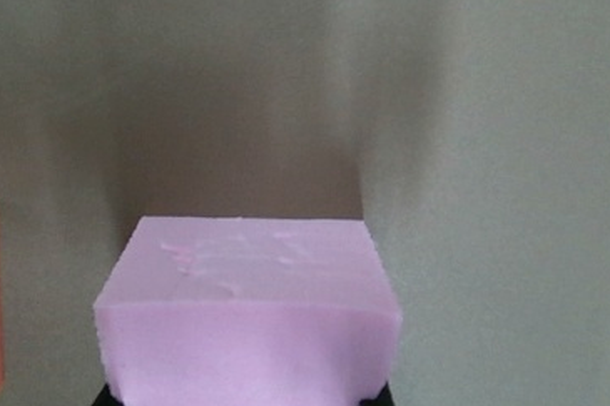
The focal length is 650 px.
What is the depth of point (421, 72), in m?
0.172
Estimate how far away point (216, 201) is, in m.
0.183
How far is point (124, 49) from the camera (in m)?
0.168
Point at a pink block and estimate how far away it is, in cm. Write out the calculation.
Pixel: (248, 333)
Endpoints: (111, 385), (380, 388)
Apparent size = sqrt((380 - 111)**2 + (388 - 385)**2) = 269 px
Physical size ~ 5.7 cm
Distance from the camera = focal length * physical size / apparent size = 650 * 5.7 / 269 = 13.8 cm
